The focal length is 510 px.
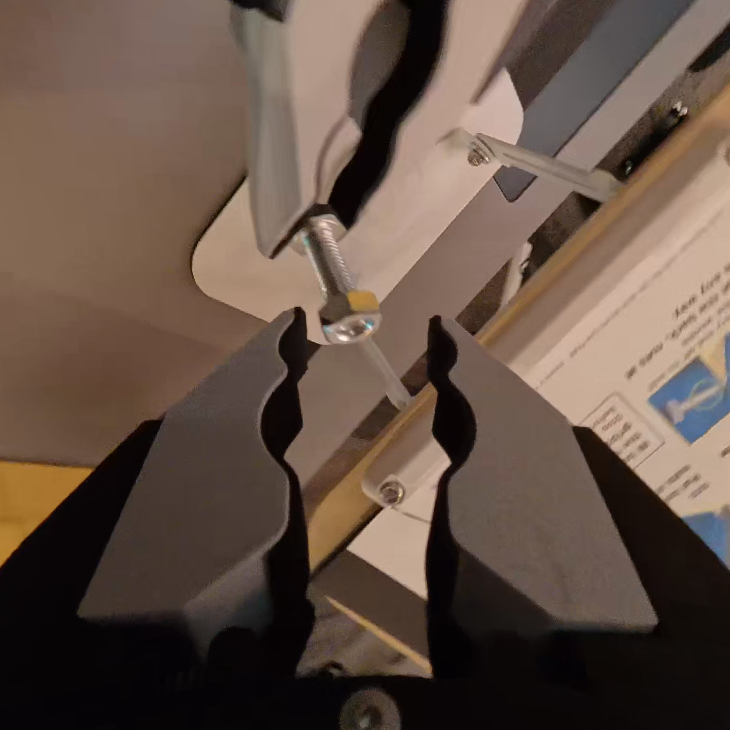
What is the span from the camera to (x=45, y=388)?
0.301 metres

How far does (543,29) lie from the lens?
0.334 meters

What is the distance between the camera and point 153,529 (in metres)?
0.074

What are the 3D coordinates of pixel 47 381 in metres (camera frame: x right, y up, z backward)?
(-0.184, -0.010, -0.299)

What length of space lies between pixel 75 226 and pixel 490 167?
0.284 metres

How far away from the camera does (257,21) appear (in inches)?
4.45

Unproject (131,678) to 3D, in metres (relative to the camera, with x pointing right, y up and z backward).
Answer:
(-0.026, -0.034, -0.056)

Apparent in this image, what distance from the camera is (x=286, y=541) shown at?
7.2cm

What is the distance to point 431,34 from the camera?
13.5cm

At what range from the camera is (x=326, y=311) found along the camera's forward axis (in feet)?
0.469

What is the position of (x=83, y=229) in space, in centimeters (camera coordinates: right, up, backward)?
(-13.8, 6.7, -25.4)

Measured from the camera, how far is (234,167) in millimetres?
277

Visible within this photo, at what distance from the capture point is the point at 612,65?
1.294 ft
